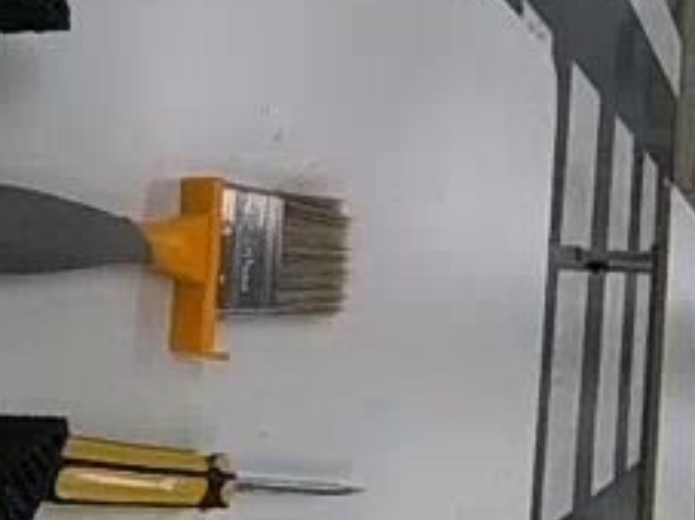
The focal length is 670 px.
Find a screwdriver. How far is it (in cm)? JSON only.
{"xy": [114, 475], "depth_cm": 19.6}
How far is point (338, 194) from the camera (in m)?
0.317
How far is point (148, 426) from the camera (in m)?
0.229
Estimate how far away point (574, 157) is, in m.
3.216
